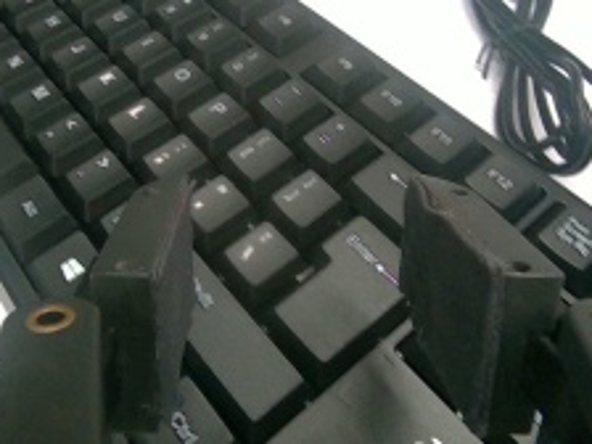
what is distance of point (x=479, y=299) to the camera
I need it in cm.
7.7 cm, roughly.

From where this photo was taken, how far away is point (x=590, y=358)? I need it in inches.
2.6 in, roughly.

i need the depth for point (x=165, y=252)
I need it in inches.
The depth is 3.1 in.

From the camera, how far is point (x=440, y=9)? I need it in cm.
Estimated at 22.6 cm.

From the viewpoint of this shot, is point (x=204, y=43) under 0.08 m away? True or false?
False

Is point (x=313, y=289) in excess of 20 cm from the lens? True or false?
False

